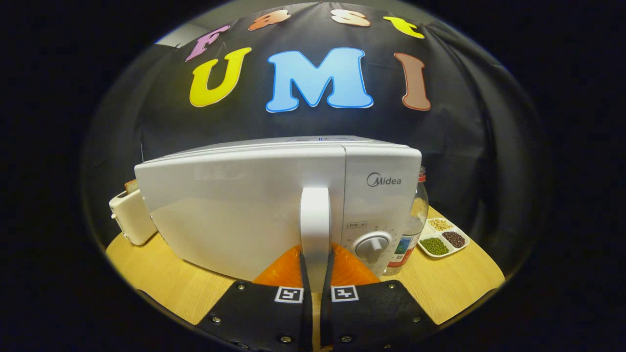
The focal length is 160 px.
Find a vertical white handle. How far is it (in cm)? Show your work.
Location: (316, 230)
Edges: (300, 240), (329, 239)
Span in pixels = sqrt((329 - 300)**2 + (240 - 239)**2) = 29 px
Actual span ~ 2.0 cm
Depth = focal length * actual span / span in pixels = 160 * 2.0 / 29 = 11.0 cm
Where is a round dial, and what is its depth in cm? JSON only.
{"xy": [373, 245], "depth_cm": 13.5}
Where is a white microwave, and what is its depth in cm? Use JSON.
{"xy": [244, 206], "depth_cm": 12.6}
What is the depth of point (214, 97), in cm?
44.1
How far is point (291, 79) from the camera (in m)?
0.425
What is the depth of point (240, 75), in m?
0.414
